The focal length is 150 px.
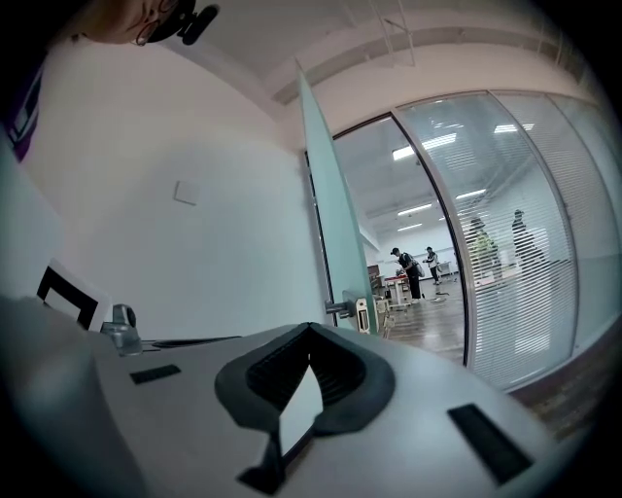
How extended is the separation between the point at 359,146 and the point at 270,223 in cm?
292.7

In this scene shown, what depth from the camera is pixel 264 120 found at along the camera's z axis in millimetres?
978

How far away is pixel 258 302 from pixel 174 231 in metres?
0.454

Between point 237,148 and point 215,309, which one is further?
point 237,148

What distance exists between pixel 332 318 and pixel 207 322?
2.873 ft

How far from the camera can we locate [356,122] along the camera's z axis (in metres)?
1.041

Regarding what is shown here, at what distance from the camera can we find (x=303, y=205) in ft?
3.949

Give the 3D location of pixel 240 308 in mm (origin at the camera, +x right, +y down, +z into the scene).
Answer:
(-295, 251, 557)

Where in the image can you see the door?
[335, 224]

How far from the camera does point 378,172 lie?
3.314 m

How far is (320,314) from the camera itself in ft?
3.424

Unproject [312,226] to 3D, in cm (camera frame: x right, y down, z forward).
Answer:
(1.4, -19.3, 121.8)

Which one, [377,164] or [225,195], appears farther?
[377,164]

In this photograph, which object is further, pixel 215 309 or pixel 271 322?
pixel 271 322

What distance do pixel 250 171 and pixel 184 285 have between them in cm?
68.5

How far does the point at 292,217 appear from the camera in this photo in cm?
102.4

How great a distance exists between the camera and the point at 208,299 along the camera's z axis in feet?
1.505

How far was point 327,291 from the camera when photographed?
112.3 cm
